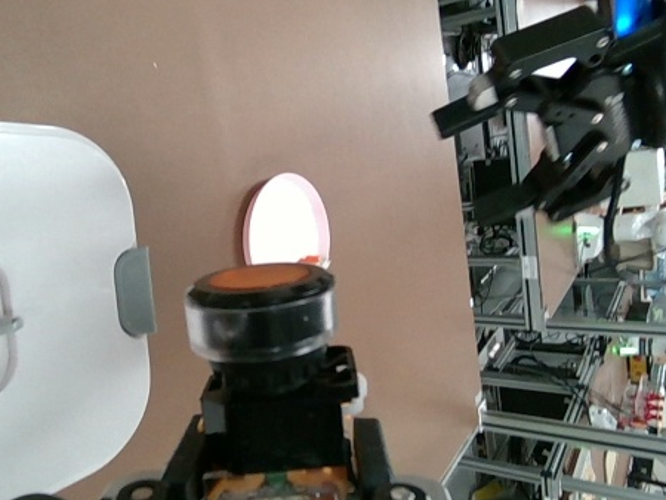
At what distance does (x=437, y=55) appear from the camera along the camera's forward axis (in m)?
1.265

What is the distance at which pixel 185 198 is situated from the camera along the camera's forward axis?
65.8cm

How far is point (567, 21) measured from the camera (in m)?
0.331

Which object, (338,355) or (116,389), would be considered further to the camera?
(116,389)

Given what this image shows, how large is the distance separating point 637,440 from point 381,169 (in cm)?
86.1

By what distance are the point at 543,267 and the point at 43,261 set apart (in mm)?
1909

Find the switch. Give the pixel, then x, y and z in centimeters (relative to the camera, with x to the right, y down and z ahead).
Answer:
[270,409], at (-1.4, 3.6, 12.9)

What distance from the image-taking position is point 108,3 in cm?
57.3

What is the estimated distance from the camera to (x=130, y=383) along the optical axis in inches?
16.27

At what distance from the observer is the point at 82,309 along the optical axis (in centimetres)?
38.0

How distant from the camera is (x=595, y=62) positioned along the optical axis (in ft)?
1.089

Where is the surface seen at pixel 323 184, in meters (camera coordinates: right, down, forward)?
(-0.015, -0.101, 0.888)

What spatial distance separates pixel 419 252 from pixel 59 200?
879 mm

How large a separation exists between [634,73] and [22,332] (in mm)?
397

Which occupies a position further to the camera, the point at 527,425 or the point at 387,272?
the point at 527,425

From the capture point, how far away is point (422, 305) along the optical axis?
1184mm

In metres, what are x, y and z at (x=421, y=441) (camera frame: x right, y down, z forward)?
(0.179, 0.391, 1.169)

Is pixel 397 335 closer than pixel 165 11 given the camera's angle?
No
